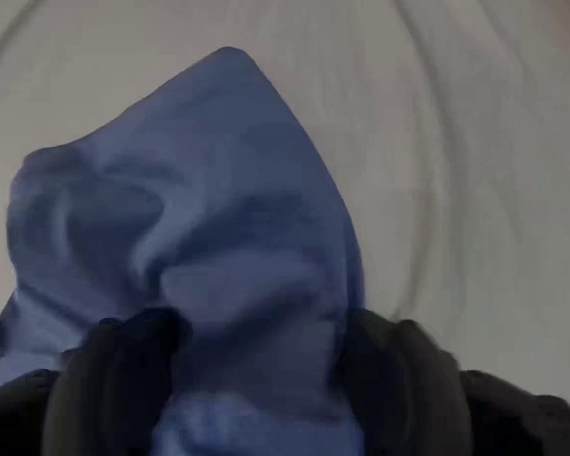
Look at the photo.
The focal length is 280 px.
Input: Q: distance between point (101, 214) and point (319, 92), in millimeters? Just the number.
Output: 116
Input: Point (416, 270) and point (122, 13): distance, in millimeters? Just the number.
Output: 230
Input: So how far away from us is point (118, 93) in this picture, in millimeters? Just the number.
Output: 119
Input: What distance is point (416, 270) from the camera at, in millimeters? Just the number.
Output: 114
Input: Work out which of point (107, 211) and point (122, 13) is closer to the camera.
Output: point (107, 211)
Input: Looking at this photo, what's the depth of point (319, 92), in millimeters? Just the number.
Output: 122
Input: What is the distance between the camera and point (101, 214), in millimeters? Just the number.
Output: 105
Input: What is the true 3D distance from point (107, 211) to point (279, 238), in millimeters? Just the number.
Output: 76
